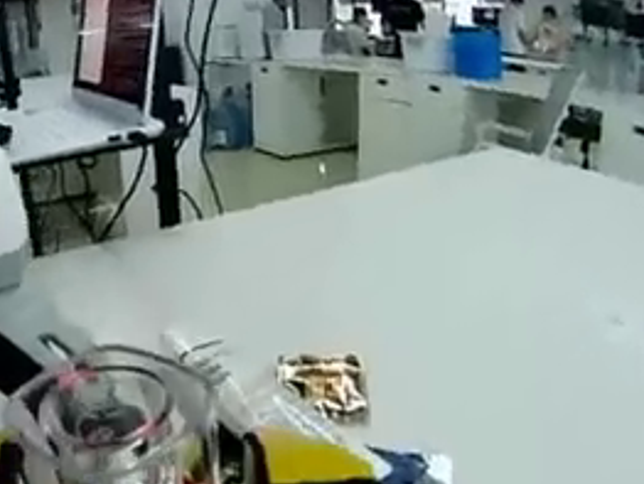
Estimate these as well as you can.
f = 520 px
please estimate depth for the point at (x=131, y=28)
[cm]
I'd estimate 58.0 cm.
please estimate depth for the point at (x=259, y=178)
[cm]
I'd estimate 339.9 cm.
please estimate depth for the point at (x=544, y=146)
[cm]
I'd estimate 192.5 cm.
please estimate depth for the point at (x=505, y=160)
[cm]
I'd estimate 99.4 cm.
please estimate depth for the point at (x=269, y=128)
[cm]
I'd estimate 382.1 cm.
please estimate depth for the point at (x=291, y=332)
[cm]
I'd estimate 42.7 cm.
